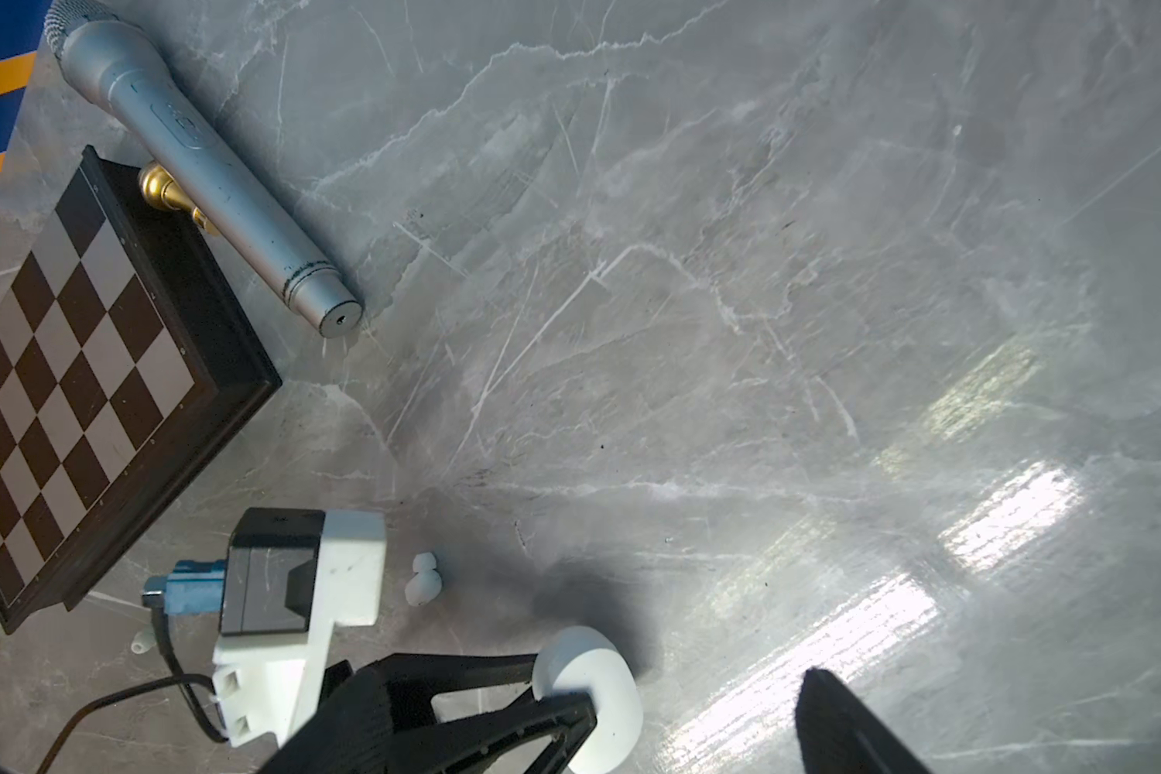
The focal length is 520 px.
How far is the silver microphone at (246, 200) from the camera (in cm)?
27.4
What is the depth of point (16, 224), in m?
0.396
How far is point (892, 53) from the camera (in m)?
0.191
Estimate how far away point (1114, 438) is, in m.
0.181
